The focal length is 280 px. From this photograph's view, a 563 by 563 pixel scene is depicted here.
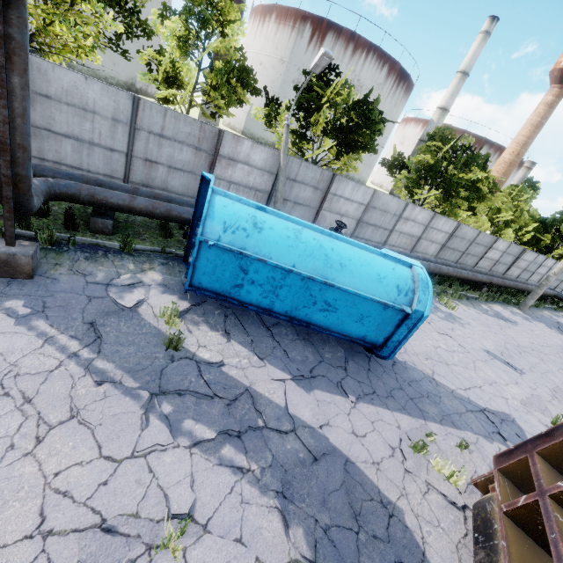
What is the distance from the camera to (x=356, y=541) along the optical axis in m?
3.98

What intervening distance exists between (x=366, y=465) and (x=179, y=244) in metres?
8.23

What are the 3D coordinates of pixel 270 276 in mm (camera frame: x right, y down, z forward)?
(-249, -110, 6379)

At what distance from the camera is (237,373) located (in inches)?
227

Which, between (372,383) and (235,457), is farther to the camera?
(372,383)

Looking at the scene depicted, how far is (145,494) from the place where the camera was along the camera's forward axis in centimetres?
355

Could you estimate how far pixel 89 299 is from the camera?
600 centimetres

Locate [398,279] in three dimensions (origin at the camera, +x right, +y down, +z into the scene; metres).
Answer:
(2.81, -0.05, 6.79)

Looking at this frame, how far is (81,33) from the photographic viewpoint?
10789 millimetres

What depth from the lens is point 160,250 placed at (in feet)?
28.4

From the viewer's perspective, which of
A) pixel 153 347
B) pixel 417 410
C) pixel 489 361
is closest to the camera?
pixel 153 347

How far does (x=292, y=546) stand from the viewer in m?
3.65

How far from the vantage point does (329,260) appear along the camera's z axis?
21.1 feet

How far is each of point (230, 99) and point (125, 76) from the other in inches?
2629

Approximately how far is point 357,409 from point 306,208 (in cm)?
1038

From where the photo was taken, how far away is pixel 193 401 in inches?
191

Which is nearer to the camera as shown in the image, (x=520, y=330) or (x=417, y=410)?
(x=417, y=410)

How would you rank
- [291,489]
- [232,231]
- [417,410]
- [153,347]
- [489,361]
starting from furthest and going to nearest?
[489,361]
[417,410]
[232,231]
[153,347]
[291,489]

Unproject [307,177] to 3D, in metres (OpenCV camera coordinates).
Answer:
(1.23, -4.92, 13.30)

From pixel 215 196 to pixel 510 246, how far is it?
2829 cm

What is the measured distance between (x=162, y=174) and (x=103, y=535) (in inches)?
419

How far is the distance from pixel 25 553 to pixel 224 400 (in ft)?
9.02

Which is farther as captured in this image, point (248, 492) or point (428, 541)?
point (428, 541)
